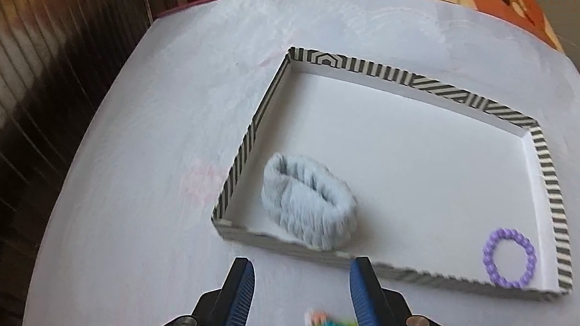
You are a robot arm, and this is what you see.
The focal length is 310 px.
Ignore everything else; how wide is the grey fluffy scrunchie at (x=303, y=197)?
5.5 centimetres.
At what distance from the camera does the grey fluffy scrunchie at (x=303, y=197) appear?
22.1 centimetres.
